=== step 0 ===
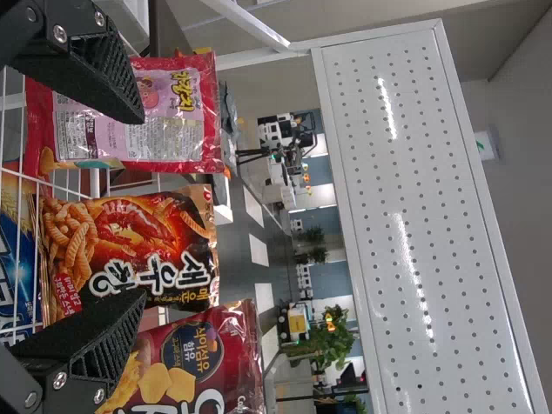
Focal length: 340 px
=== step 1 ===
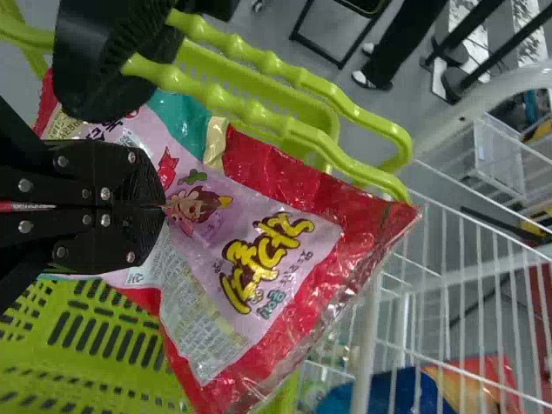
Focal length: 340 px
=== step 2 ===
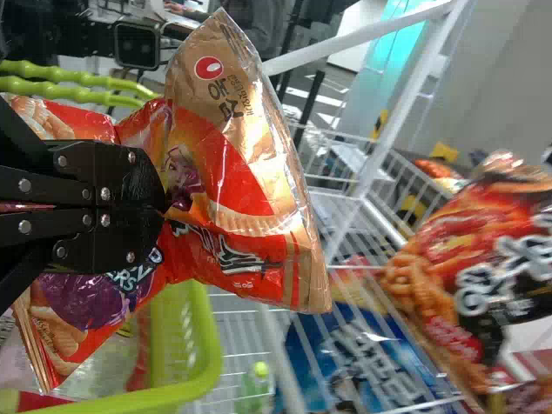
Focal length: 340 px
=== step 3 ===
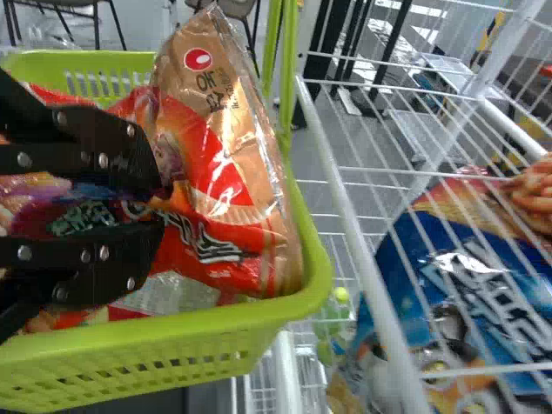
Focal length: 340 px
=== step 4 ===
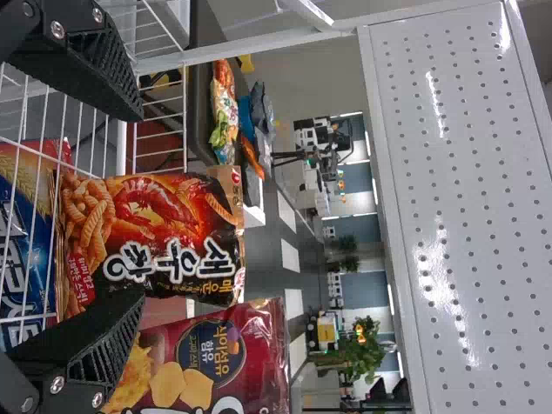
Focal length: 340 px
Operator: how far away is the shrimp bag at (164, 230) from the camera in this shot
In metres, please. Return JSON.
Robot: {"result_m": 0.344}
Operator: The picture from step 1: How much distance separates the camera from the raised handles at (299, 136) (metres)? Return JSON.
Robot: {"result_m": 0.169}
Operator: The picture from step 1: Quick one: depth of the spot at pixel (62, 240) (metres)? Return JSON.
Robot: {"result_m": 0.116}
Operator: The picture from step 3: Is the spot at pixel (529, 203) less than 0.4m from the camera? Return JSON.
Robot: {"result": true}
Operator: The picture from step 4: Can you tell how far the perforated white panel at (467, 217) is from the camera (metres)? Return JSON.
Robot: {"result_m": 0.357}
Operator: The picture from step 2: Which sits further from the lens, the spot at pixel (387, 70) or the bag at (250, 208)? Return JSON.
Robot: {"result": "spot at pixel (387, 70)"}
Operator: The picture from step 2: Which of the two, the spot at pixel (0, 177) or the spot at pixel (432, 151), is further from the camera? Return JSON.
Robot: {"result": "spot at pixel (432, 151)"}
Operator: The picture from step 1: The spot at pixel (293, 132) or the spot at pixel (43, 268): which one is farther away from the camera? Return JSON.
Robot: {"result": "spot at pixel (293, 132)"}
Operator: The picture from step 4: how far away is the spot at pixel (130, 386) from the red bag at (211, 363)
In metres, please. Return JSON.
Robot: {"result_m": 0.075}
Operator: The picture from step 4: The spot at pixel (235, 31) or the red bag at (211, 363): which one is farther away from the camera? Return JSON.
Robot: {"result": "spot at pixel (235, 31)"}
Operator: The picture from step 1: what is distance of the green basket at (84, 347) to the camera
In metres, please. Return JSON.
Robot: {"result_m": 0.340}
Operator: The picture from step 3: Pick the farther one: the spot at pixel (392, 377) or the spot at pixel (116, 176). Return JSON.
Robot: {"result": "spot at pixel (392, 377)"}
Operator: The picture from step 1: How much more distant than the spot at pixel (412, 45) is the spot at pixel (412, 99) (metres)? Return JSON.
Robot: {"result_m": 0.333}
